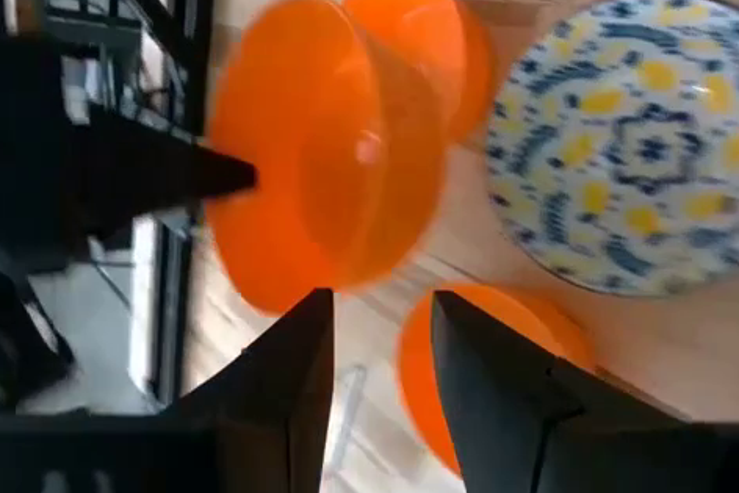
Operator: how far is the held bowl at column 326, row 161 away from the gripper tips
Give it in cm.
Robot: Something like 13.2 cm.
